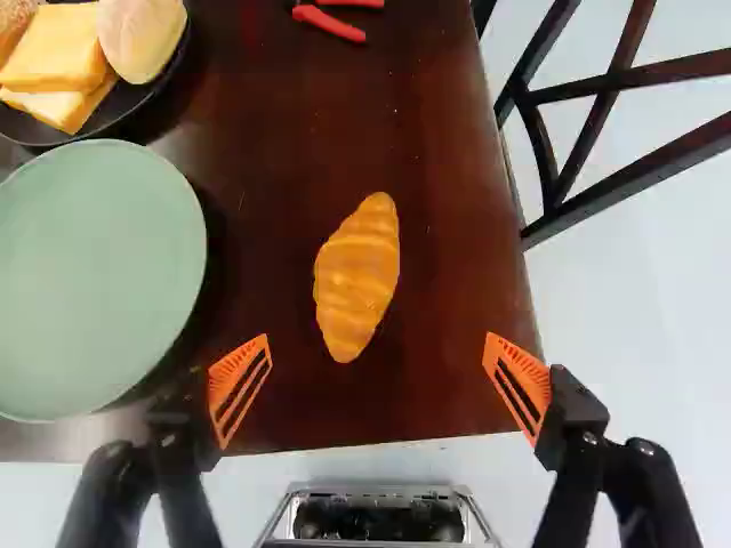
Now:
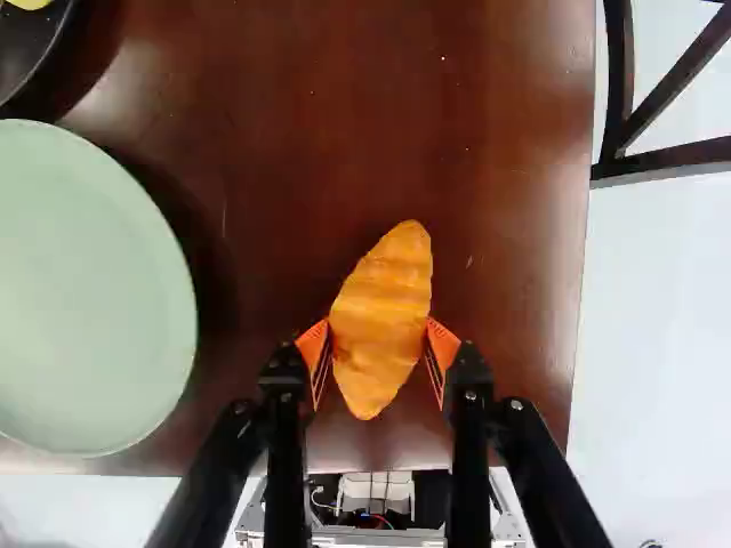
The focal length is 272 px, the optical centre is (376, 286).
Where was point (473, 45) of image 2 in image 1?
[413, 104]
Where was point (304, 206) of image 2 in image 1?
[302, 196]
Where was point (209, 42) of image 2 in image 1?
[251, 109]
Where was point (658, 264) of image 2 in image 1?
[647, 325]
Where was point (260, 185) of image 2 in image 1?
[273, 184]
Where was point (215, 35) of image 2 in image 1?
[255, 105]
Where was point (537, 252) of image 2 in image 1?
[478, 220]
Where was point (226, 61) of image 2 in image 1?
[260, 117]
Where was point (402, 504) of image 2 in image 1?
out of view
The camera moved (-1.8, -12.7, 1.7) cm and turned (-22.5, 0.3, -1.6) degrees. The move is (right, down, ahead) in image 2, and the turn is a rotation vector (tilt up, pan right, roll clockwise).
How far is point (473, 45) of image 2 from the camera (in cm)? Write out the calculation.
Match in image 1: (413, 104)
Lens distortion: too large to triangulate
Depth by eye ≈ 17.0 cm
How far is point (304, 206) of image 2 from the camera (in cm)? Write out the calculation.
Match in image 1: (302, 196)
Lens distortion: small
With the camera's turn undone = (302, 196) rotated by (22.5, -0.3, 1.6) degrees = (286, 48)
Parallax in y = 48 − 206 = -158 px
Pixels from centre = 48 − 286 = -238 px
Depth = (focal length × move down − pixels from centre × move ahead) ÷ parallax = (272 × (-12.7) − (-238) × 1.7) ÷ (-158) = (-3454.4 − (-404.6)) ÷ (-158) = -3049.8 ÷ (-158) = 19.3 cm
